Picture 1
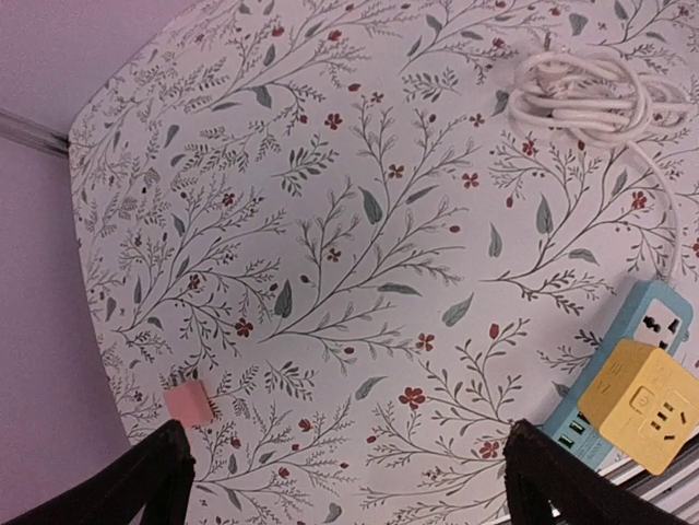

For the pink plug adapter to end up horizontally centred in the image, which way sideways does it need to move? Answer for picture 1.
Right
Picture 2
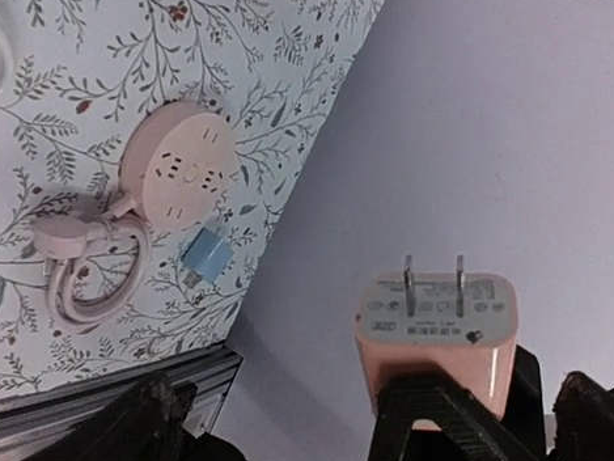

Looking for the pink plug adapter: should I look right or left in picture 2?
Right
